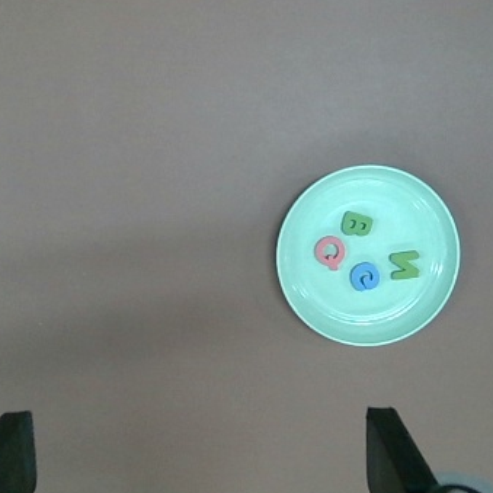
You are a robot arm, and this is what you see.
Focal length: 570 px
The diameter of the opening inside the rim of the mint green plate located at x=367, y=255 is 19 centimeters.
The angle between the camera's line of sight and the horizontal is 81 degrees.
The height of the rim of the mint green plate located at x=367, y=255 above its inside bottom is 2 centimeters.
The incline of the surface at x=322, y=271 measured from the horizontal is 1 degree.
